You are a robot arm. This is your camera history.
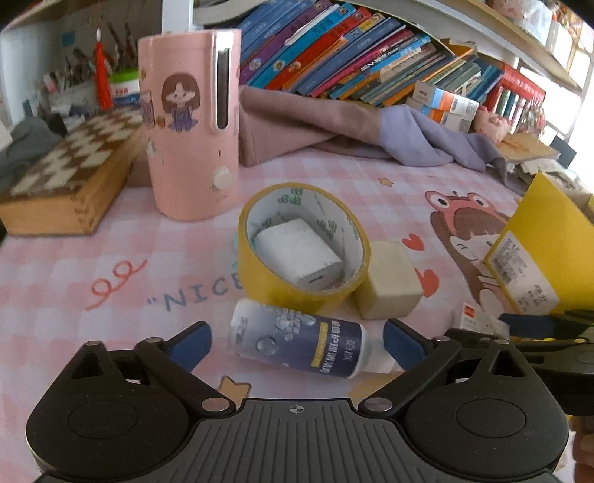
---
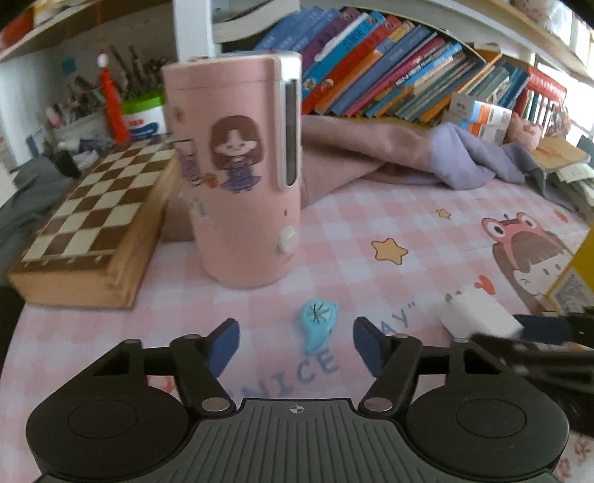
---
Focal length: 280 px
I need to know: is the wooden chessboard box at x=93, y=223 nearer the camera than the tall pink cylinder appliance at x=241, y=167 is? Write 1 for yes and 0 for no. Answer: 0
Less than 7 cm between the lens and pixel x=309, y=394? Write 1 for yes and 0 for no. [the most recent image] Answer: 0
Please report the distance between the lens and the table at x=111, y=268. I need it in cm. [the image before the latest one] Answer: around 19.0 cm
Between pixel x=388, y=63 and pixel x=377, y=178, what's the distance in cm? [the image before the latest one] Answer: around 26.9 cm
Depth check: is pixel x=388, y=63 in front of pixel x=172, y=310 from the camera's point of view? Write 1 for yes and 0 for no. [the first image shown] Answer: 0
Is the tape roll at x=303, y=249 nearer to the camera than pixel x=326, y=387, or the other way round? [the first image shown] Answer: pixel x=326, y=387
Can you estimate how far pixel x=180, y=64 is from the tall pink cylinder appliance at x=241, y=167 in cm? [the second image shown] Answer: around 6.9 cm
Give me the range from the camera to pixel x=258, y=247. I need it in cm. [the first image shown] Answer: around 19.6 cm
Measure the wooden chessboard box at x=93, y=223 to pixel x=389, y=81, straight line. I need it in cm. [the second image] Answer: around 45.6 cm
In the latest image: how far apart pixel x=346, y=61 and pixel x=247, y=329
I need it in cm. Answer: around 40.1 cm
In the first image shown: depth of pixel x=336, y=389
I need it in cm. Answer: around 15.3 cm
